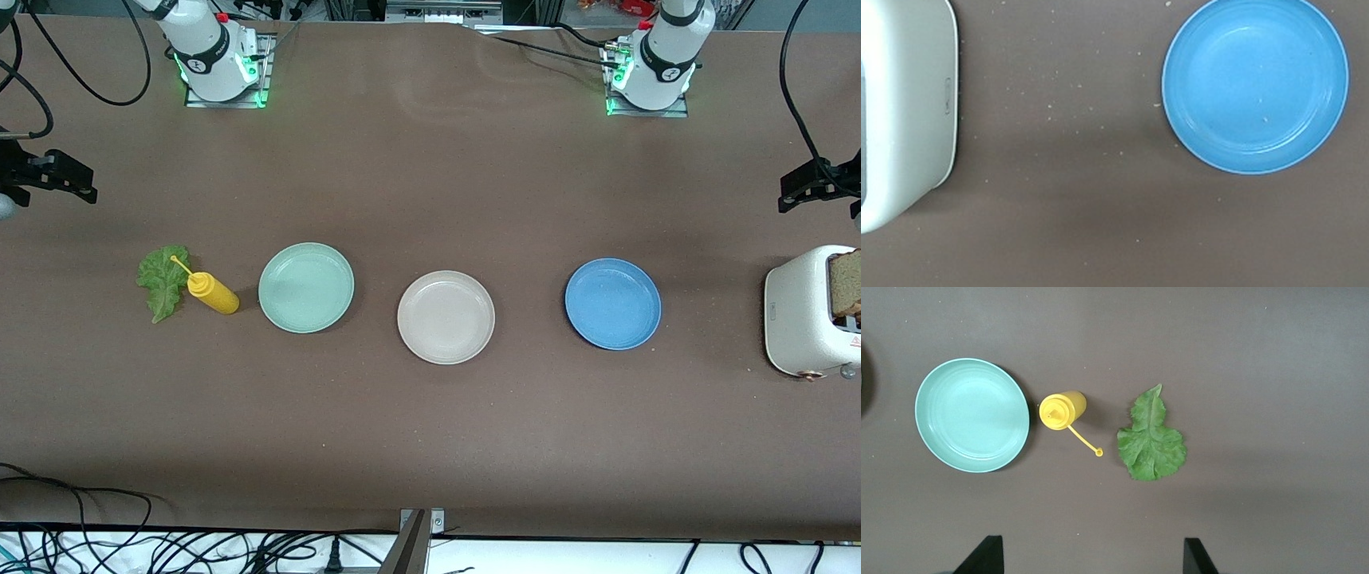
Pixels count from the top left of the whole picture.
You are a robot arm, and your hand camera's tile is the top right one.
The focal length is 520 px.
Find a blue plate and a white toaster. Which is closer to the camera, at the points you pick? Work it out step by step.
Blue plate: at (1256, 82), depth ≈ 56.7 cm
White toaster: at (901, 87), depth ≈ 43.4 cm
Comparison: 43.4 < 56.7
Closer: white toaster
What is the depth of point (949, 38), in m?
0.536
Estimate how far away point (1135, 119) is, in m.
0.583
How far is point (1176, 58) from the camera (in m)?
0.556
